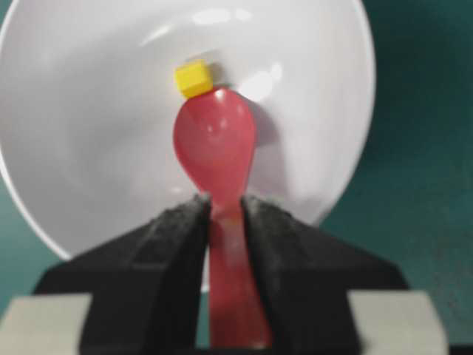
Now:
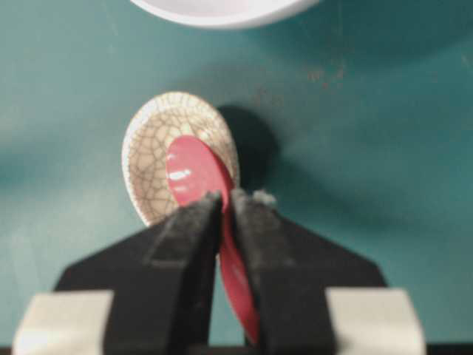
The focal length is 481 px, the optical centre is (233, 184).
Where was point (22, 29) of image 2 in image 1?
out of view
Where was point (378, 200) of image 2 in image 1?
out of view
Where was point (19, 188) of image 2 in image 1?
out of view
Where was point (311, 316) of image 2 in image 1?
on the gripper
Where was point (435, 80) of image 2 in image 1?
hidden
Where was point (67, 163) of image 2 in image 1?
out of view
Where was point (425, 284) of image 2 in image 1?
out of view
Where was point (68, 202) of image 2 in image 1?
out of view
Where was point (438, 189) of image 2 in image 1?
out of view
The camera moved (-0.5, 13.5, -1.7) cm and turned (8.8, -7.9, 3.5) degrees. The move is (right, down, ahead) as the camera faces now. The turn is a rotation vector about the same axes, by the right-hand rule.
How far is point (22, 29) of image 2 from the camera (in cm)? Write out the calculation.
In image 1: out of view, so can't triangulate
Depth by eye ≈ 32.3 cm
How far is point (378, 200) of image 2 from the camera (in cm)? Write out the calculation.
In image 1: out of view, so can't triangulate
Depth by eye ≈ 23.2 cm
